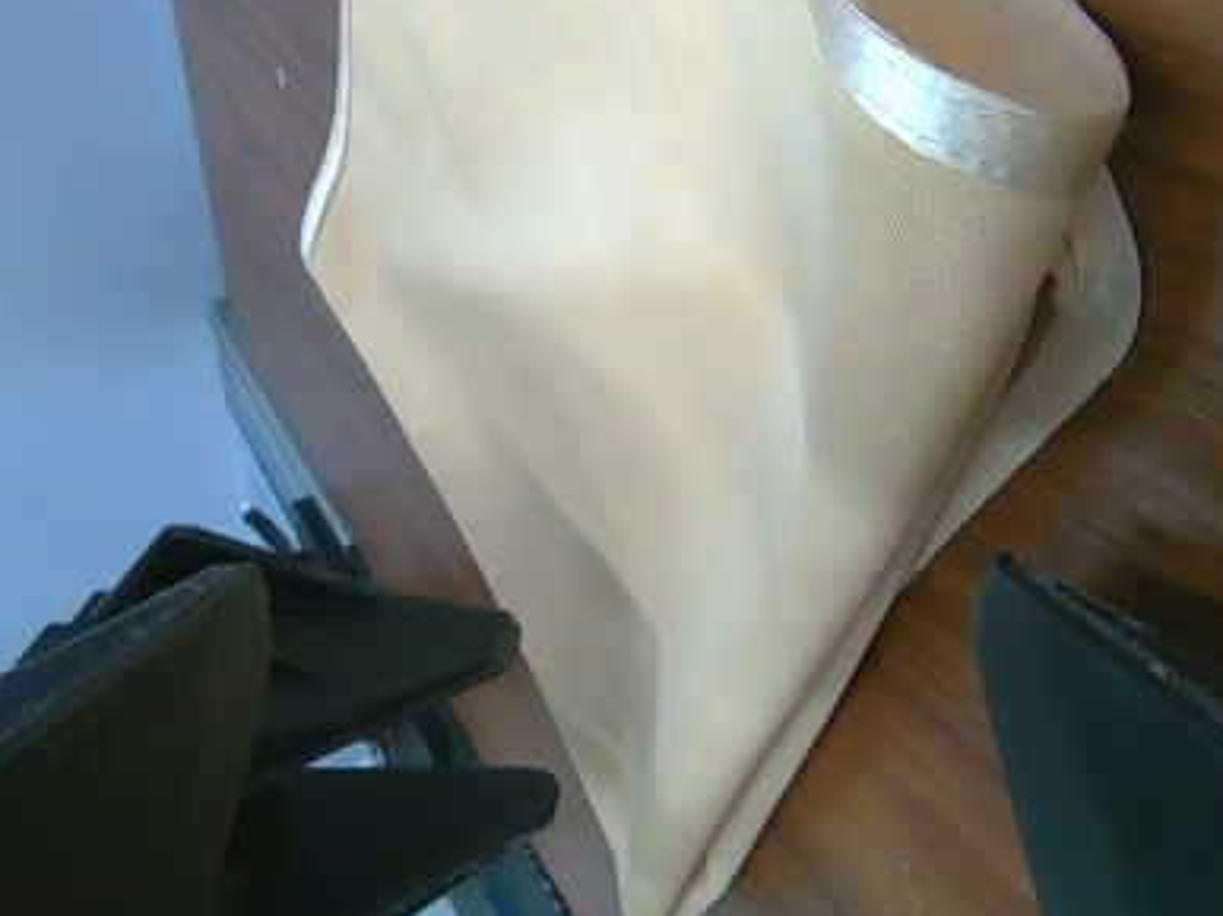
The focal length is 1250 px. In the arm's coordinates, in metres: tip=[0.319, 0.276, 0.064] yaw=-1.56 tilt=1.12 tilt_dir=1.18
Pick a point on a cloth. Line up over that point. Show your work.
Cloth: at (720, 245)
Spot straight below the gripper: (875, 508)
Gap right in the picture ≈ -0.058 m
Gap up in the picture ≈ 0.015 m
Picture right, in the arm's axes = (cos(yaw), sin(yaw)) = (cos(-1.56), sin(-1.56)) = (0.011, -1.000)
Picture up, in the arm's axes = (-sin(yaw), cos(yaw)) = (1.000, 0.011)
Move = gap right * picture right + gap up * picture up = -0.058 * (0.011, -1.000) + 0.015 * (1.000, 0.011) = (0.014, 0.058) m
Goal = tip + move = (0.319, 0.276) + (0.014, 0.058) = (0.333, 0.334) m
Distance to move = sqrt(0.014^2 + 0.058^2) = 0.060 m
Lined up already (within 0.02 m)? 0.060 >= 0.02, so no
